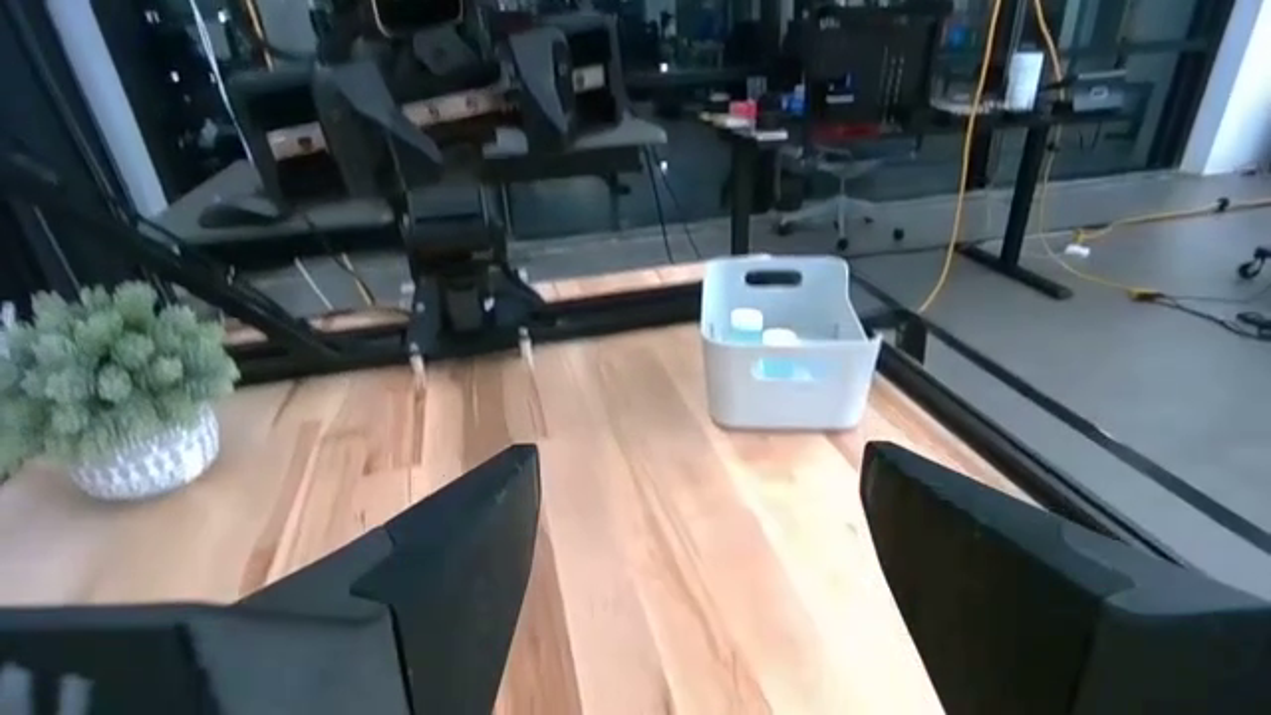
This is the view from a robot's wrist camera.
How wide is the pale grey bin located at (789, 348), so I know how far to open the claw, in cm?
13.2 cm

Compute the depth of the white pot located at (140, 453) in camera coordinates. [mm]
440 mm

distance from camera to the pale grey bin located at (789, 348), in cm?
48.1 cm

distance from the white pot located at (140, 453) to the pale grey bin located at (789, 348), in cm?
46.4 cm

